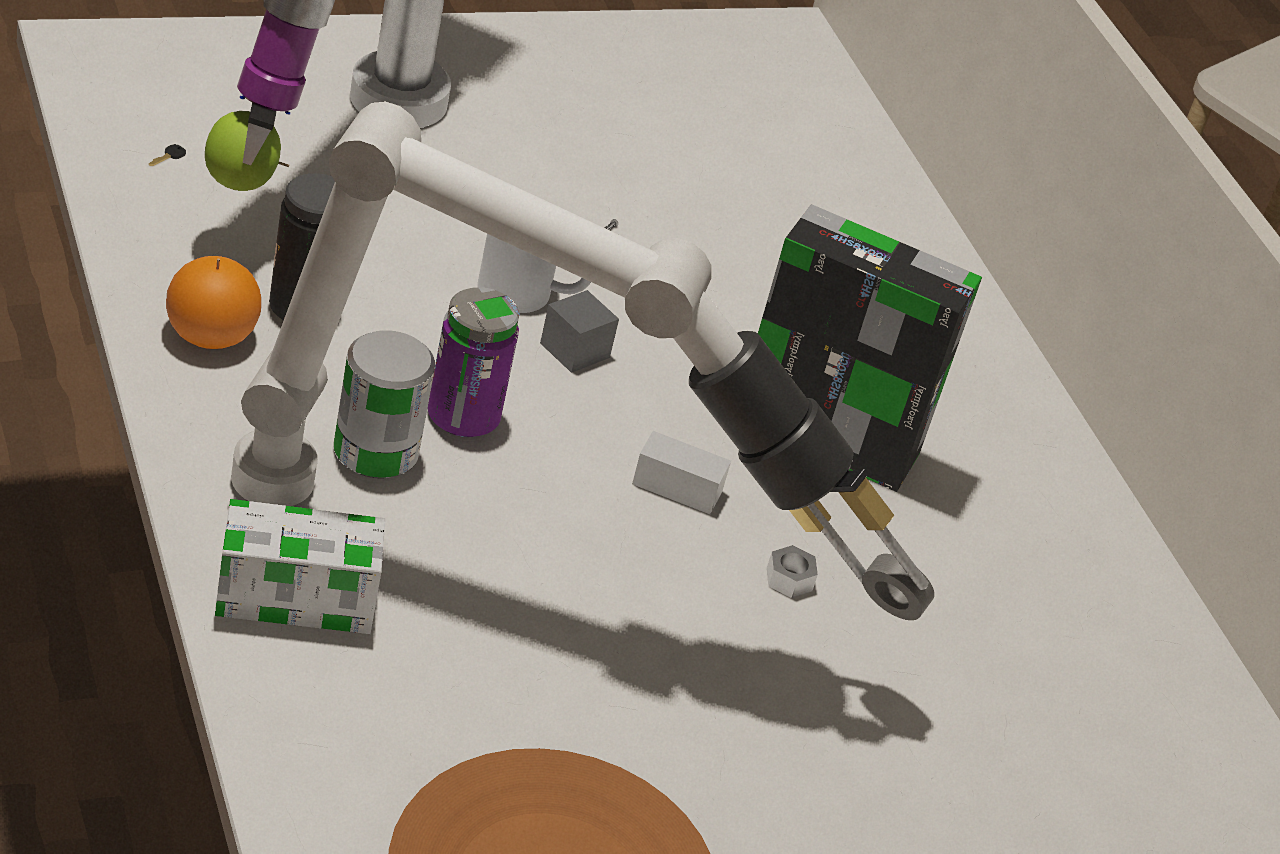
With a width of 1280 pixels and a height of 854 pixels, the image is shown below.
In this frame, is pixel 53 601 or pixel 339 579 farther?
pixel 53 601

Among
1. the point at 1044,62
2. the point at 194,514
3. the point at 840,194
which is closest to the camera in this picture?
the point at 194,514

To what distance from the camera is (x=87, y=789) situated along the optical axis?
2.812m

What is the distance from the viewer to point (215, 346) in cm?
224.6

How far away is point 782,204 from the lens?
260.7 centimetres

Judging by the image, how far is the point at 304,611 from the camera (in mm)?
2029

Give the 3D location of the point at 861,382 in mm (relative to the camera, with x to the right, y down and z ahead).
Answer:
(195, -39, 2251)

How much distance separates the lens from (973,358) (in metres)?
2.475

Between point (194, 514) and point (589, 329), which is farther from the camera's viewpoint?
point (589, 329)

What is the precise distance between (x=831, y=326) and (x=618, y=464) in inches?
8.81

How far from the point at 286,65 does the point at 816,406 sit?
609 mm

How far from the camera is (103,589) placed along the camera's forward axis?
3039 millimetres

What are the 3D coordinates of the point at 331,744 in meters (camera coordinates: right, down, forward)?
(-0.236, 0.243, 1.954)

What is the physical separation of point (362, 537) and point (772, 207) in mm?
743

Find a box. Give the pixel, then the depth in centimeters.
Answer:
[867, 334], 222.0 centimeters

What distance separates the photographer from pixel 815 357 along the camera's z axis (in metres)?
2.257

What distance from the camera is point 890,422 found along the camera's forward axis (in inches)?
89.07

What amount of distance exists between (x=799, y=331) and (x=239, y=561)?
55.4 cm

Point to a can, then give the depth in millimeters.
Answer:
[383, 404], 2126 millimeters
